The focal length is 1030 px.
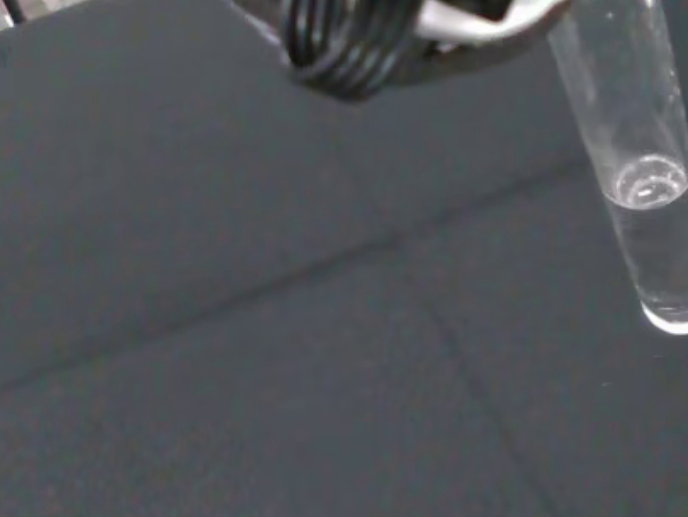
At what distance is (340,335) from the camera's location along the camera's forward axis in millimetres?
501

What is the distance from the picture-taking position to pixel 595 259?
505 mm

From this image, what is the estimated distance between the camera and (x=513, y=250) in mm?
518

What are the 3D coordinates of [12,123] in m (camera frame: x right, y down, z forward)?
(-0.208, -0.085, 0.666)

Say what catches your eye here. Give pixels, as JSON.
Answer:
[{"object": "tube", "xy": [654, 201]}]

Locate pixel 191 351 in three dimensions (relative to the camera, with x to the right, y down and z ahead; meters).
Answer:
(-0.075, 0.046, 0.511)

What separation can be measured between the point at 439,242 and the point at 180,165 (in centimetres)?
17.0

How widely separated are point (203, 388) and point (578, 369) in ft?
0.576

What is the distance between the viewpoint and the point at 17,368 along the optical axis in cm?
52.4

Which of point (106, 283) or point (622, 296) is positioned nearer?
point (622, 296)

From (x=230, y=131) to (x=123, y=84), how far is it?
0.316 ft

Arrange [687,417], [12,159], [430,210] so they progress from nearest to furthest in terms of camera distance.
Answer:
[687,417]
[430,210]
[12,159]

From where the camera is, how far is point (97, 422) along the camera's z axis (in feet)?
1.613

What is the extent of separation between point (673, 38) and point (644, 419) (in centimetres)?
27.0

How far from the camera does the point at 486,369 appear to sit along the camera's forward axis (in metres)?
0.472

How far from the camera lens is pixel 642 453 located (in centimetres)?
42.9

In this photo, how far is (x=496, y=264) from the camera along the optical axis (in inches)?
20.23

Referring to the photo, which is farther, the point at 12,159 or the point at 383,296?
the point at 12,159
